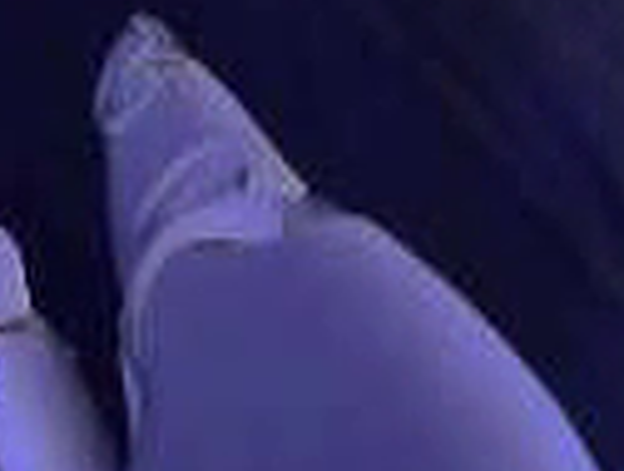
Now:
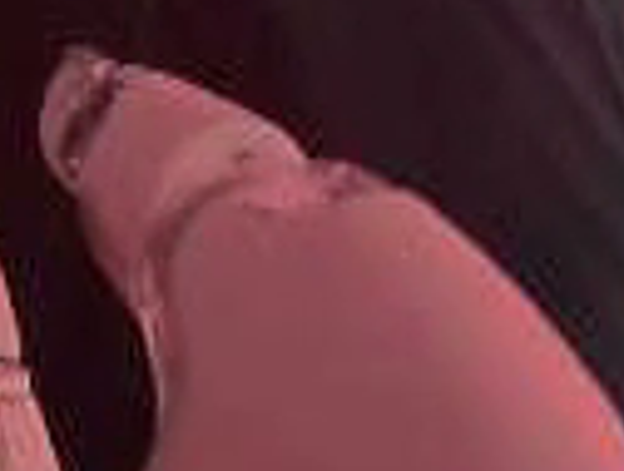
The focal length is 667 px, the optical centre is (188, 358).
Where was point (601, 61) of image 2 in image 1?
out of view
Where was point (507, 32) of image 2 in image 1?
[575, 277]
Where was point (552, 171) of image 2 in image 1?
[618, 415]
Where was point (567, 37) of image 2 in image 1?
out of view
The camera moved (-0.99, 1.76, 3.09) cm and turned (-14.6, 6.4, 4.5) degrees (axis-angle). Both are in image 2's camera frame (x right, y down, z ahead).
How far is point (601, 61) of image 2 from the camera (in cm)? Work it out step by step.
Match in image 1: out of view, so can't triangulate
Estimated depth ~ 118.0 cm
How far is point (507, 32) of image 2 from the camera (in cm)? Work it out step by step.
Match in image 1: (575, 277)
Lens distortion: too large to triangulate
Estimated depth ~ 102.5 cm
